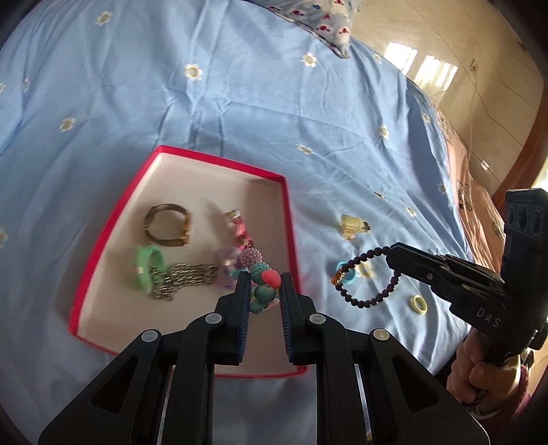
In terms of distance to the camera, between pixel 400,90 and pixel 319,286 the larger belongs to pixel 400,90.
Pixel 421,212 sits 55.6 cm from the camera.
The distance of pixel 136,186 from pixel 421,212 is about 75.6 cm.
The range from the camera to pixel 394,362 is 5.2 cm.
